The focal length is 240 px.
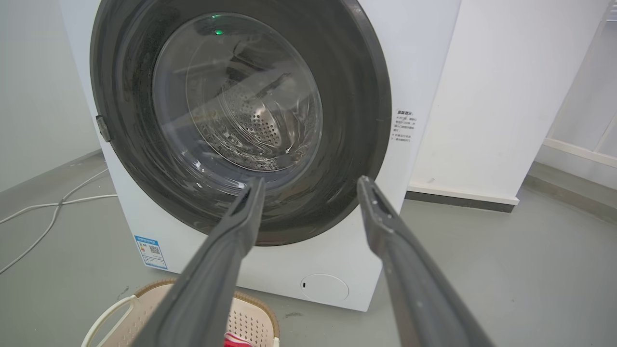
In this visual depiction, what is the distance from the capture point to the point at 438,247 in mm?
840

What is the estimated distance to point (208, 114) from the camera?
0.46 m

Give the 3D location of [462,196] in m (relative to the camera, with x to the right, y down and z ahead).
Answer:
(0.686, 0.114, 1.034)

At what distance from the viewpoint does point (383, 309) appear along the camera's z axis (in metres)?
0.62

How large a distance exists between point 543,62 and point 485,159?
0.38 m

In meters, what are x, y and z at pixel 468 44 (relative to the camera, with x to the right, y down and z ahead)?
(0.545, -0.421, 0.778)

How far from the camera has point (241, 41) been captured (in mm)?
371

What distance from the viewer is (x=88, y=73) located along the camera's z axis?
1.365 ft

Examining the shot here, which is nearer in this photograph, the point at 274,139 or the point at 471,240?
the point at 274,139

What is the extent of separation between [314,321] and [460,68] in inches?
36.47

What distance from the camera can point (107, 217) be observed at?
908 mm

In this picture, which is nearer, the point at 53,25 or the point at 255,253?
the point at 255,253

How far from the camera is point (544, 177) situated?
1.29 meters

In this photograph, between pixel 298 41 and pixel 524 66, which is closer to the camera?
pixel 298 41

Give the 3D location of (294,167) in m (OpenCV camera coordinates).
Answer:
(-0.022, -0.005, 0.447)

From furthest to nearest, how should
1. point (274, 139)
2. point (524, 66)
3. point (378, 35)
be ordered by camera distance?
point (524, 66) > point (274, 139) > point (378, 35)

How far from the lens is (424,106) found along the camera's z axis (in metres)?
0.34

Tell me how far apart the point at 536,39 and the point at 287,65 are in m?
0.90

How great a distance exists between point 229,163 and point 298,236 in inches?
8.09

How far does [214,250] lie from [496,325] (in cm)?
82.7

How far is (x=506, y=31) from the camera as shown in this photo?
2.433 ft

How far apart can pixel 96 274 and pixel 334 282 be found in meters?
0.69

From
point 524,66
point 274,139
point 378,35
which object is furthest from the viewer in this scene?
point 524,66
